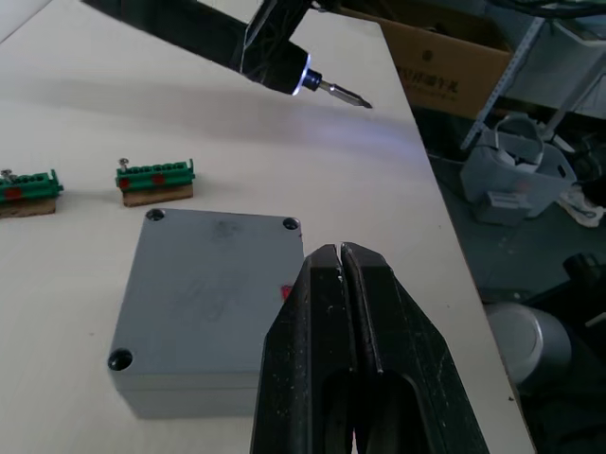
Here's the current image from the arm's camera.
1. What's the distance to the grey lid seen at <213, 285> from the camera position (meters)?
The grey lid seen at <213, 285> sits about 0.141 m away.
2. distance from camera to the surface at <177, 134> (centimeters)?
Maybe 29.0 cm.
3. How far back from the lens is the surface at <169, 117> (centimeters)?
Looks like 30.0 cm.
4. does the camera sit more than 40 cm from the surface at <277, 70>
no
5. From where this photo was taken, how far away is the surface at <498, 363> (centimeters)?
Somewhere near 20.6 cm.
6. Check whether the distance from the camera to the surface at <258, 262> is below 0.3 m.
yes
